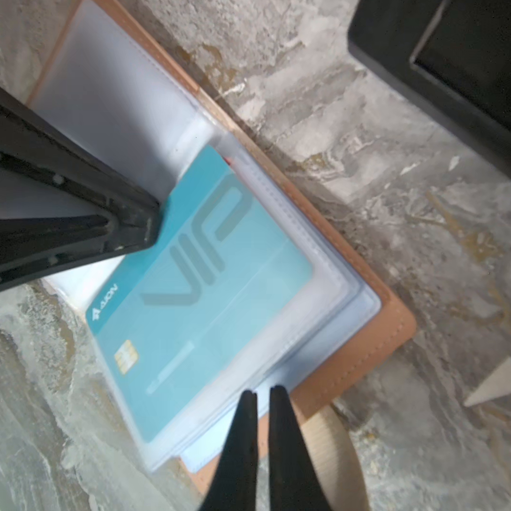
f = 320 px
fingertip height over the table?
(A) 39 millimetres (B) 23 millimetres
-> B
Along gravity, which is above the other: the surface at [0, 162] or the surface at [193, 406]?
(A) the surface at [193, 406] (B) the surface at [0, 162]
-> B
